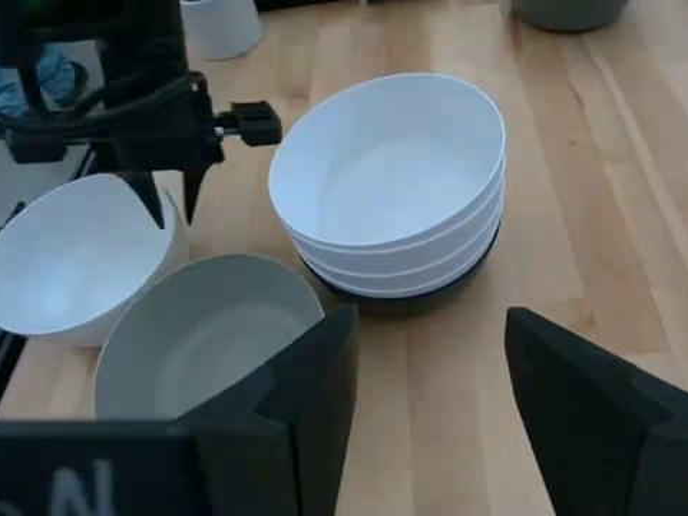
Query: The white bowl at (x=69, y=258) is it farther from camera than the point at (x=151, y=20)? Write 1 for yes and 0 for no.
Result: 1
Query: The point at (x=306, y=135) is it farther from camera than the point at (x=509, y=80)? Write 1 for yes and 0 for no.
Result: 0
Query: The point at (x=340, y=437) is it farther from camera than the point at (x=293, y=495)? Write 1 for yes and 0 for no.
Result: 1
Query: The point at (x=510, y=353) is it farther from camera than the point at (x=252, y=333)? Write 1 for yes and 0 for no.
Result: 0
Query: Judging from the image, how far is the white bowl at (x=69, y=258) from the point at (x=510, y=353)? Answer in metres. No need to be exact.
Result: Approx. 0.45m.
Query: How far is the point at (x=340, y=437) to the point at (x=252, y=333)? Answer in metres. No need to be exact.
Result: Approx. 0.29m.
